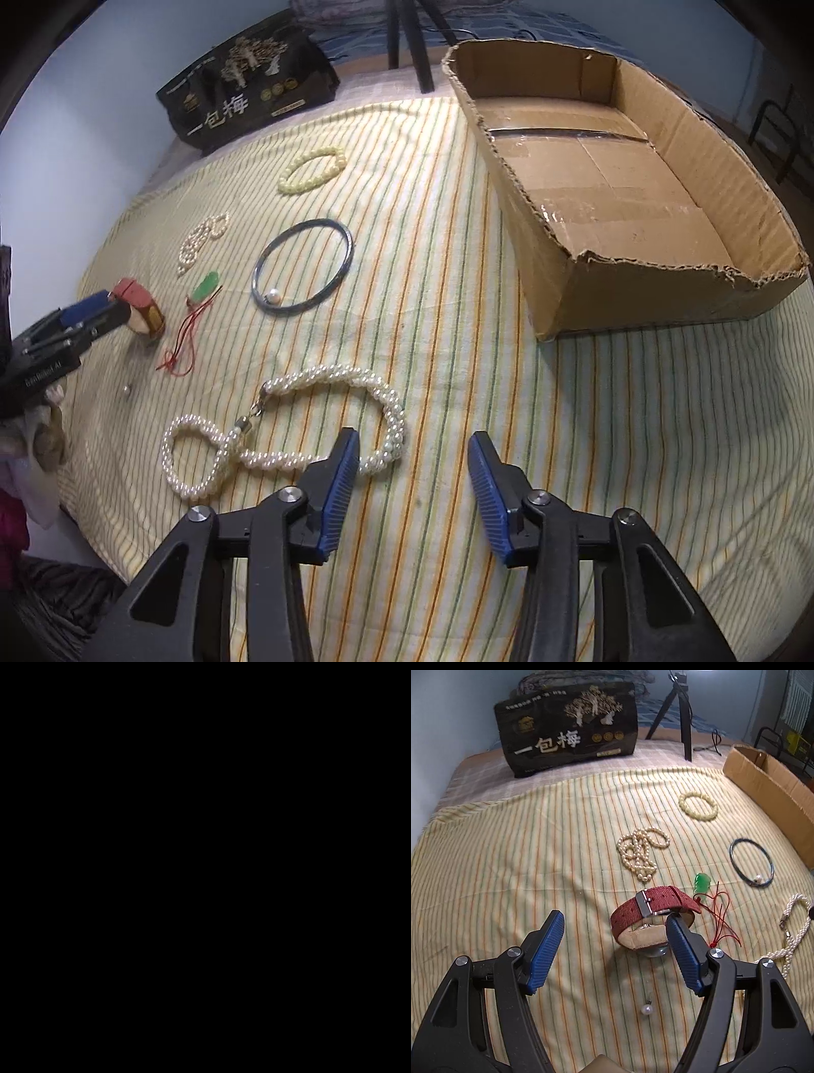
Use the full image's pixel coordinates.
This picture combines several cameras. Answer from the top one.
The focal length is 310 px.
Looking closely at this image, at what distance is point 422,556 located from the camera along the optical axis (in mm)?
114

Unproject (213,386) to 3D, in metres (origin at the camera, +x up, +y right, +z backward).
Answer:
(-0.020, -0.122, -0.167)

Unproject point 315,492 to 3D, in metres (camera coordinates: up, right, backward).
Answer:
(-0.039, -0.027, -0.080)

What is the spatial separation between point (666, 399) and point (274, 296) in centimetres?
21.9

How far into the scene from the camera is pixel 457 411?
0.133m

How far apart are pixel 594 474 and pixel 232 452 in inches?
6.99

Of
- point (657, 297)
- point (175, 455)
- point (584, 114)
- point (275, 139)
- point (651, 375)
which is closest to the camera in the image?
point (657, 297)

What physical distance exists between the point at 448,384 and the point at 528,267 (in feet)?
0.199

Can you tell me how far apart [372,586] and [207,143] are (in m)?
0.533

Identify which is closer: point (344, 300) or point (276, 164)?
point (344, 300)

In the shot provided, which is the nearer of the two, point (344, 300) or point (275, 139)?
point (344, 300)

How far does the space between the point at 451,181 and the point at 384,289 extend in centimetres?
9.0

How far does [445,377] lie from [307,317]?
83mm

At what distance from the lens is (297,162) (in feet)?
0.749

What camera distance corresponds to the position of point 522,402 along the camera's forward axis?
5.03 inches

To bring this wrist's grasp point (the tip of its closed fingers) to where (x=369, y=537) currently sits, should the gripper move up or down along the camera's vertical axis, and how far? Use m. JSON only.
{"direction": "down", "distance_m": 0.045}

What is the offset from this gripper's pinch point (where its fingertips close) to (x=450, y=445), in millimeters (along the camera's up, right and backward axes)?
(-2, 16, 0)

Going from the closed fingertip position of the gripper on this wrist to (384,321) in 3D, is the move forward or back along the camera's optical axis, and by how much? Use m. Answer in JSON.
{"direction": "forward", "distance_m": 0.026}

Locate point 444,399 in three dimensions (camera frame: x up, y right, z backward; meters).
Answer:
(-0.020, 0.015, -0.136)

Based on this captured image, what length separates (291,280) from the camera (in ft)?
0.584

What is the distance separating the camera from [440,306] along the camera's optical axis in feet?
0.495

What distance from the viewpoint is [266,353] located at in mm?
164

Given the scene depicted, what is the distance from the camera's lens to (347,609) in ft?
0.357

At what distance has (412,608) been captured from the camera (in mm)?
105

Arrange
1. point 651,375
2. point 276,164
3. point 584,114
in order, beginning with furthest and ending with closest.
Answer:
point 276,164
point 584,114
point 651,375

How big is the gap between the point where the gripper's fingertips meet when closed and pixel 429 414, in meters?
0.014

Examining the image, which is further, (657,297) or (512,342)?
(512,342)
